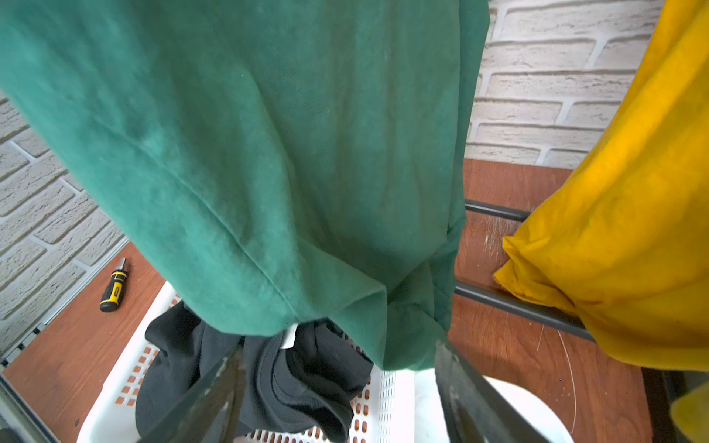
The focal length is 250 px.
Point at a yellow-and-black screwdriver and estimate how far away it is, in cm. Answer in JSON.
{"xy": [112, 294], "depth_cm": 49.1}
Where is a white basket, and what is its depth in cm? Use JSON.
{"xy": [116, 411], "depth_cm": 29.1}
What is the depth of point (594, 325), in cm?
27.8
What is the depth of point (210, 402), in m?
0.067
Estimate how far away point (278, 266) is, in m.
0.101
